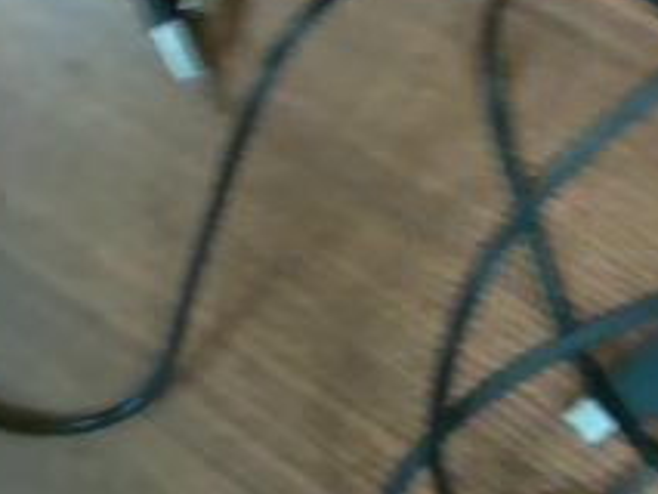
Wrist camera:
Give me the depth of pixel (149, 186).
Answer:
Looks like 8.7 inches.
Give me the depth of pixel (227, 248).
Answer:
Looks like 8.6 inches.
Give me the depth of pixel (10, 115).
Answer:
Looks like 8.8 inches.
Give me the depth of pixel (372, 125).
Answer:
Looks like 8.4 inches.
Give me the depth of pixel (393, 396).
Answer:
Looks like 8.5 inches.
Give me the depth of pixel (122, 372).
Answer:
Looks like 8.8 inches.
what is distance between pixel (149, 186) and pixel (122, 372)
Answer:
Estimated: 1.7 inches.
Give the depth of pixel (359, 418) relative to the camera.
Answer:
8.5 inches, roughly.
